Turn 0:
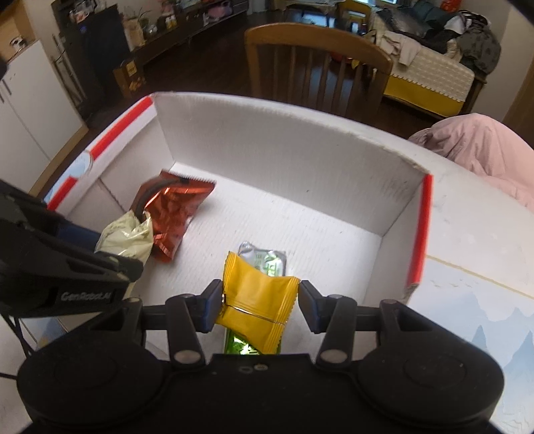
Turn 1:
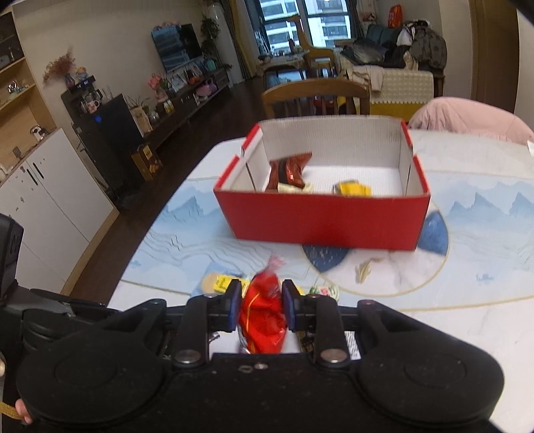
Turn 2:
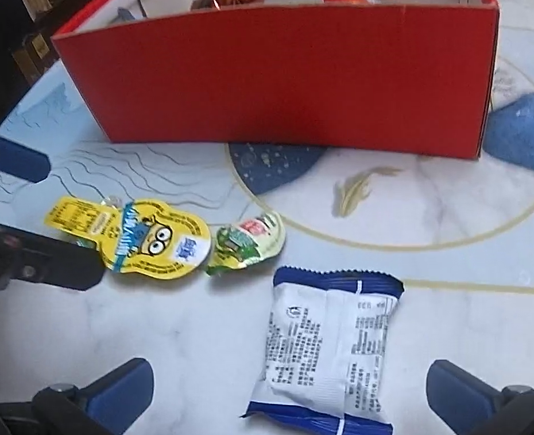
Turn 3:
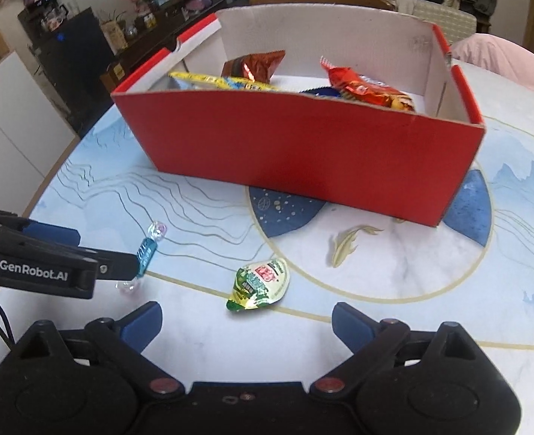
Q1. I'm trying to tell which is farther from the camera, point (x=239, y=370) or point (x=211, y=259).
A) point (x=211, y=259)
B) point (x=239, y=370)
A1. A

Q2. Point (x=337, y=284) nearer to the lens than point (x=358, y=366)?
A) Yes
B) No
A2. B

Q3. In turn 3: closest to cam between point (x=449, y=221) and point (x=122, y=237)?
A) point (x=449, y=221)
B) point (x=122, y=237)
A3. A

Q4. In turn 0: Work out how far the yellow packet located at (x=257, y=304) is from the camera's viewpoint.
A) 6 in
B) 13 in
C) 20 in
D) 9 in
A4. A

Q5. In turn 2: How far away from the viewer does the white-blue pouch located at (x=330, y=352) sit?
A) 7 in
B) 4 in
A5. A

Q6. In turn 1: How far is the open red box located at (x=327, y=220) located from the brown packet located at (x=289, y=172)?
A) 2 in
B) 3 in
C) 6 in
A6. C

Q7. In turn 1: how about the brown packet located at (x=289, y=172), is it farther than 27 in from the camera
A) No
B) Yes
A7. A

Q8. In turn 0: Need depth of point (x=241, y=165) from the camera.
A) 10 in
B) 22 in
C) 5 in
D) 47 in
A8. A

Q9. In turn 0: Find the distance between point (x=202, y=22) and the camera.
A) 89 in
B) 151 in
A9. A

